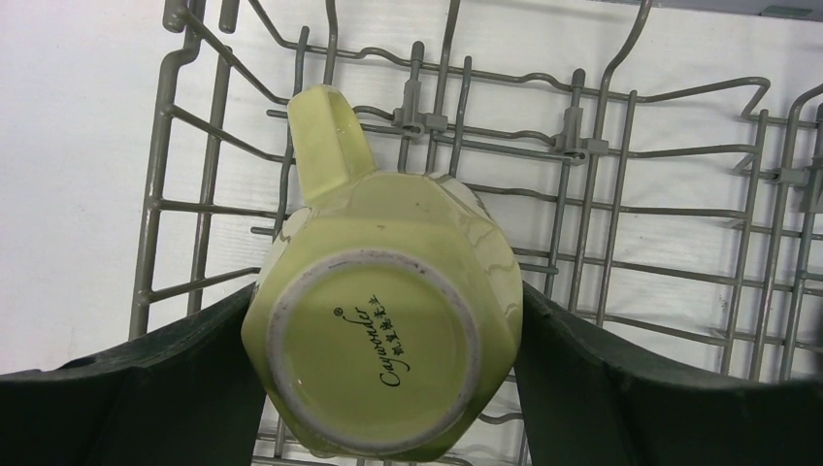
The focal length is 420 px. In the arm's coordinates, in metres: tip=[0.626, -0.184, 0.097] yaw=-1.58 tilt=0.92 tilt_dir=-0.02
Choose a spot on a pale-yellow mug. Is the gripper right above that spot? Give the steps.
Pale-yellow mug: pixel (381, 325)
Where the gripper would land: (394, 285)
Offset right in the image ~ -0.002 m
Offset up in the image ~ -0.005 m
Image right, in the arm's axes = (cos(yaw), sin(yaw)) = (cos(-1.58), sin(-1.58)) = (-0.009, -1.000)
Image up, in the arm's axes = (-sin(yaw), cos(yaw)) = (1.000, -0.009)
Move = offset right * image right + offset up * image up = -0.002 * (-0.009, -1.000) + (-0.005) * (1.000, -0.009) = (-0.005, 0.002) m
Goal = tip + move = (0.626, -0.184) + (-0.005, 0.002) = (0.621, -0.182) m
Distance to move = sqrt((-0.005)**2 + 0.002**2) = 0.005 m
Lined up (within 0.02 m)? 0.005 < 0.02, so yes
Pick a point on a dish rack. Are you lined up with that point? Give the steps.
Dish rack: pixel (573, 150)
Where the gripper would land: (394, 285)
Offset right in the image ~ 0.088 m
Offset up in the image ~ 0.064 m
Image right, in the arm's axes = (cos(yaw), sin(yaw)) = (cos(-1.58), sin(-1.58)) = (-0.009, -1.000)
Image up, in the arm's axes = (-sin(yaw), cos(yaw)) = (1.000, -0.009)
Move = offset right * image right + offset up * image up = 0.088 * (-0.009, -1.000) + 0.064 * (1.000, -0.009) = (0.063, -0.089) m
Goal = tip + move = (0.626, -0.184) + (0.063, -0.089) = (0.689, -0.273) m
Distance to move = sqrt(0.063**2 + (-0.089)**2) = 0.109 m
Lined up (within 0.02 m)? 0.109 >= 0.02, so no
